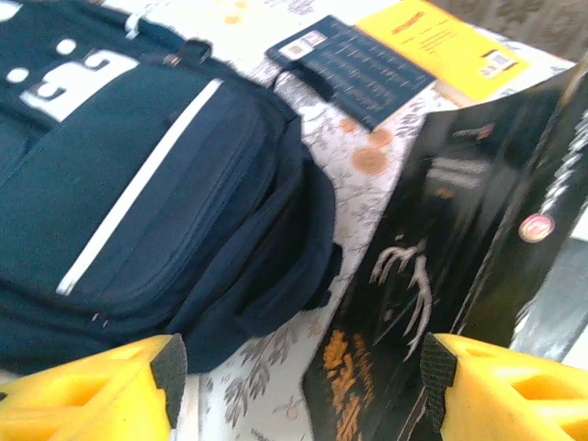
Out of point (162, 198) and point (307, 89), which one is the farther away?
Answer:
Point (307, 89)
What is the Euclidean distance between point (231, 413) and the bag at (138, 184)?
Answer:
18.3 centimetres
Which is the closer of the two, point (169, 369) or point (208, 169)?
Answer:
Point (169, 369)
